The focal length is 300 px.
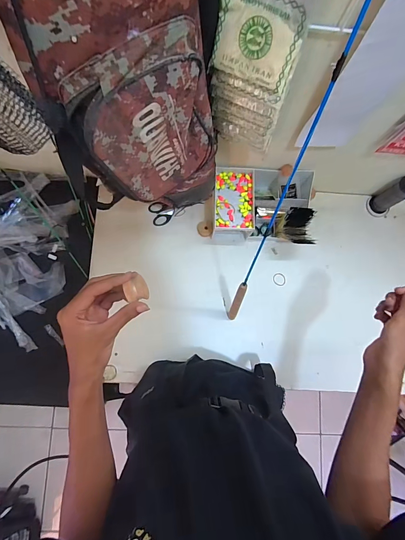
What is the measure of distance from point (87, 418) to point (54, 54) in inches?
14.68

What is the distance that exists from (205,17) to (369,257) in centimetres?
71.8

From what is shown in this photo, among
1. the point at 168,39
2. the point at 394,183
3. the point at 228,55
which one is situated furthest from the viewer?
the point at 394,183

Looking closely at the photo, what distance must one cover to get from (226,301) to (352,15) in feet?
1.77

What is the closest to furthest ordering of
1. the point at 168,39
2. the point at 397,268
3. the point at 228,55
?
1. the point at 168,39
2. the point at 228,55
3. the point at 397,268

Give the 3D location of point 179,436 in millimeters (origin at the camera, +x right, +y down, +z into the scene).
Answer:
(-26, 189, 338)

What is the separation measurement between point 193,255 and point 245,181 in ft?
0.70

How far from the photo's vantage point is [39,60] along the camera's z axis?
0.24 metres

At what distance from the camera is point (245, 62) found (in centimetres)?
34.4

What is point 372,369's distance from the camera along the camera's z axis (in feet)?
1.36

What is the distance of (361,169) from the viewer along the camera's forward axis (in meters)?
0.67

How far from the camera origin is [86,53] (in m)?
0.25

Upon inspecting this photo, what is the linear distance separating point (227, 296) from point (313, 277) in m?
0.22

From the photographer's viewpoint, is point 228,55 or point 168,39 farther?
point 228,55

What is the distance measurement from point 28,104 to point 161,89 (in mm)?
121

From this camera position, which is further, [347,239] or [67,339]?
[347,239]

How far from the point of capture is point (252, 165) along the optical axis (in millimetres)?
667

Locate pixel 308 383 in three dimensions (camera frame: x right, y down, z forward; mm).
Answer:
(251, 269, 706)

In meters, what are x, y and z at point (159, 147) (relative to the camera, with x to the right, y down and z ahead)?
(-0.054, -0.152, 0.368)

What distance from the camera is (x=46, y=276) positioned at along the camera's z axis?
2.241 feet

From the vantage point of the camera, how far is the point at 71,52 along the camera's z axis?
0.811ft

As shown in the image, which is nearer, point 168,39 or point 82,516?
point 168,39

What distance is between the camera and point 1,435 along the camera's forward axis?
4.565ft
